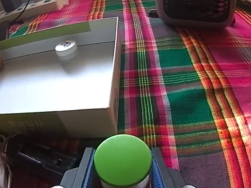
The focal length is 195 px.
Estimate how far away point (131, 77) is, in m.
0.196
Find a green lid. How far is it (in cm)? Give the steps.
Location: (123, 164)
Endpoints: (93, 161), (151, 161)
Span in pixels = 151 - 93 = 58 px
True span ≈ 3.2 cm
Depth = focal length × true span / span in pixels = 195 × 3.2 / 58 = 10.8 cm
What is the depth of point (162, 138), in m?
0.143
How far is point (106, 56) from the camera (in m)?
0.224
